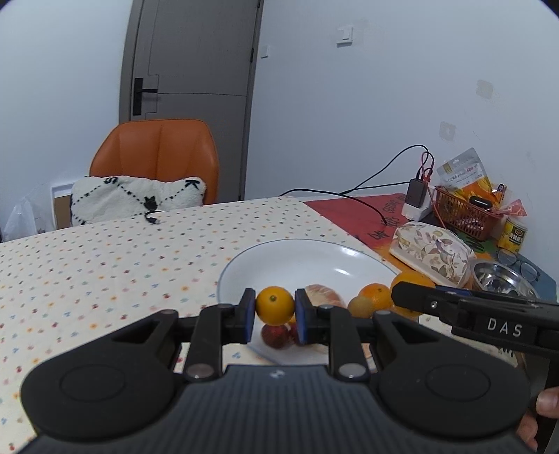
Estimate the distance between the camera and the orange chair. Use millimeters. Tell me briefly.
813 mm, roughly.
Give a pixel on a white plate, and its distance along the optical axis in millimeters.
x=280, y=258, 315 mm
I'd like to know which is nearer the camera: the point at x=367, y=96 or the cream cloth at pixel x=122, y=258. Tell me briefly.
The cream cloth at pixel x=122, y=258, it seems.
